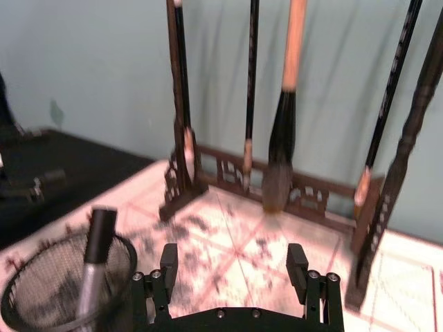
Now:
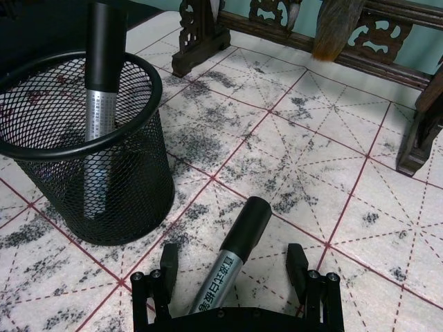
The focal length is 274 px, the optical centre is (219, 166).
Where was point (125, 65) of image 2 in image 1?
[113, 240]
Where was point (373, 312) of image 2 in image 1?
out of view
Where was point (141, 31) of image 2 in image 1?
[137, 179]
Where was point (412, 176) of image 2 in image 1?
[359, 311]
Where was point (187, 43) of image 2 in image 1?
[171, 198]
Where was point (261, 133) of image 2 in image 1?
[228, 275]
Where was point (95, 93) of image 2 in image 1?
[90, 267]
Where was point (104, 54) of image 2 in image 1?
[98, 241]
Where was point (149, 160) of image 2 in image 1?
[124, 320]
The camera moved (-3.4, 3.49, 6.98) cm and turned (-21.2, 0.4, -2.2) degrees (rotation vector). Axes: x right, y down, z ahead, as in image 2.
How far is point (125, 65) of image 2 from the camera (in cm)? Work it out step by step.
In image 1: (113, 240)
Lens distortion: small
Without the rotation = (113, 240) rotated by (21.2, -0.4, 2.2) degrees = (113, 133)
Shift in y = 133 − 65 = 68 px
Pixels from centre = 133 − 166 = -33 px
Depth = (focal length × move down − pixels from centre × move ahead) ÷ shift = (274 × 3.49 − (-33) × 6.98) ÷ 68 = (956.26 − (-230.34)) ÷ 68 = 1186.6 ÷ 68 = 17.4 cm
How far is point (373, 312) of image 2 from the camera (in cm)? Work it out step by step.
In image 1: out of view, so can't triangulate
Depth by eye ≈ 16.2 cm
